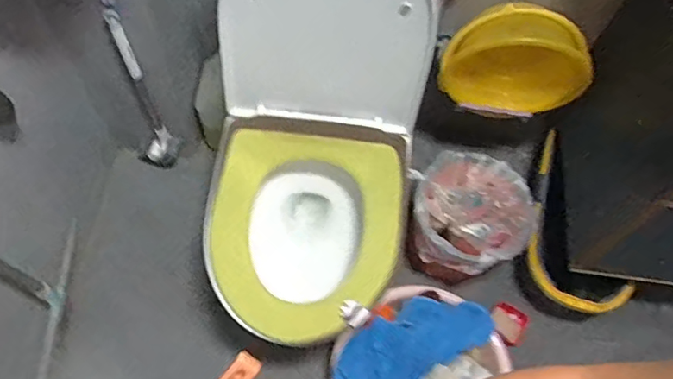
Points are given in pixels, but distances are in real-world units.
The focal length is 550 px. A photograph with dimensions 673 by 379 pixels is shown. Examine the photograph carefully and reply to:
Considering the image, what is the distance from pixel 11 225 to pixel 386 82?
28.54 inches

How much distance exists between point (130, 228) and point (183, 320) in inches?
10.02

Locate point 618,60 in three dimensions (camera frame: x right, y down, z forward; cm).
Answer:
(55.2, -25.3, 107.4)

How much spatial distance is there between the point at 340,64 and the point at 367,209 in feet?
0.932

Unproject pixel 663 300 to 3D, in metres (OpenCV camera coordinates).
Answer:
(0.844, 0.286, 1.440)

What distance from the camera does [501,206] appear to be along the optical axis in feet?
3.954

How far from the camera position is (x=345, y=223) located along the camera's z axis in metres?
1.252

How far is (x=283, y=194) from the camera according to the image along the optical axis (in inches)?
48.19

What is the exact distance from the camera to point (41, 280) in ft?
3.371

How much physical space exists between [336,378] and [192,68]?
76.1 centimetres

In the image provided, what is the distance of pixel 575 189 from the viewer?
1.300 metres

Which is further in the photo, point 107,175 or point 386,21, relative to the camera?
point 107,175

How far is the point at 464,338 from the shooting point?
3.956 ft

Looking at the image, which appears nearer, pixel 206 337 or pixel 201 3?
pixel 201 3

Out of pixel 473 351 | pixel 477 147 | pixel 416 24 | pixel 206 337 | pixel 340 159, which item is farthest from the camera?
pixel 477 147

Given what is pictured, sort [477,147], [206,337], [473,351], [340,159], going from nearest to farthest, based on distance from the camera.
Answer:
[340,159], [473,351], [206,337], [477,147]

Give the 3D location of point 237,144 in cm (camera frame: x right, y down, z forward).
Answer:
(-19.0, -8.7, 105.4)

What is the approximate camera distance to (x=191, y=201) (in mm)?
1418

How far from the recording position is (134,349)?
1306 mm

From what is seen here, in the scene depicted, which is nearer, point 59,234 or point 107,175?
point 59,234

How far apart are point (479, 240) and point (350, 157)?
333 mm

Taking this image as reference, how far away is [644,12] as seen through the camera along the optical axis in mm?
911

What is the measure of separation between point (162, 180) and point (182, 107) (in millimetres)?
200
